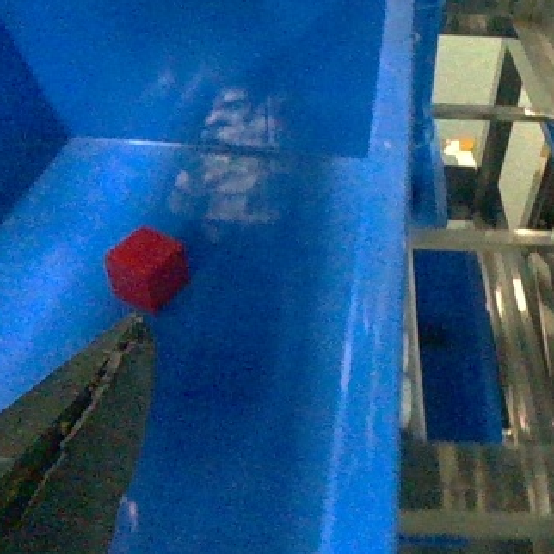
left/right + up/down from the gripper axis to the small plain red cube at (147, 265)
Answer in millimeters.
Left by 156 mm; down by 186 mm.
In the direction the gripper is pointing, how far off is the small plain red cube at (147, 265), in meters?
~0.27 m.
